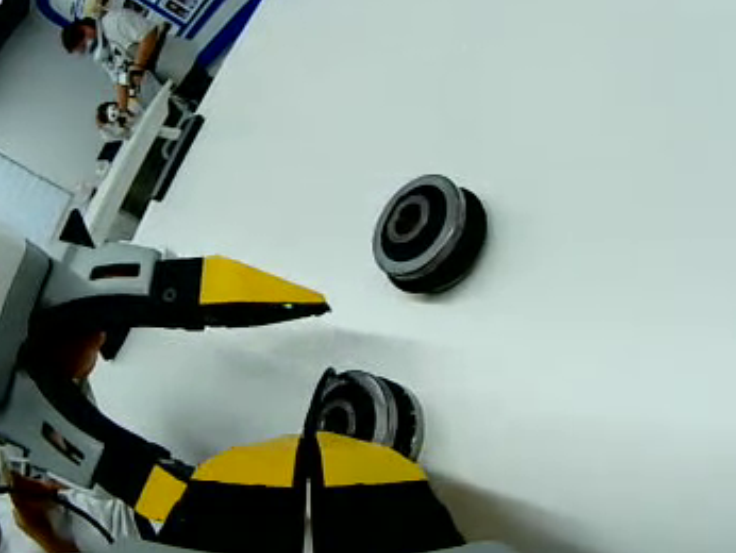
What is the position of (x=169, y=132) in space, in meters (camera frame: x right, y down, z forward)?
(-0.928, -0.667, 1.893)

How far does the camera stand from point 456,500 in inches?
4.86

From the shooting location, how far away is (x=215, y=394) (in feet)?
0.83

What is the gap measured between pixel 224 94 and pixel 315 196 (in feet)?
1.52

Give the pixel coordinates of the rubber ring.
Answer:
[322,403]

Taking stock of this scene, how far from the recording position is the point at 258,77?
511 mm

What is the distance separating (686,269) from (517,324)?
55 millimetres

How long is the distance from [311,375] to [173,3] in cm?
348.1

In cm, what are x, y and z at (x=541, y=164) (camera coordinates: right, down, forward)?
(6.4, -3.8, 15.1)

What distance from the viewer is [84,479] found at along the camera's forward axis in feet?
0.43

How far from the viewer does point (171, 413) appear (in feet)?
0.94

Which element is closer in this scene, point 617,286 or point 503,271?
point 617,286

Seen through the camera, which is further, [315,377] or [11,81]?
[11,81]

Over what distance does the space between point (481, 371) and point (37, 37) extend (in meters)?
4.86

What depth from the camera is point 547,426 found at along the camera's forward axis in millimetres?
114

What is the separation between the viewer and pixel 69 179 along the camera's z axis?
3362 mm

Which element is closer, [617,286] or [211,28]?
[617,286]

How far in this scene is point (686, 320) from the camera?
96 mm
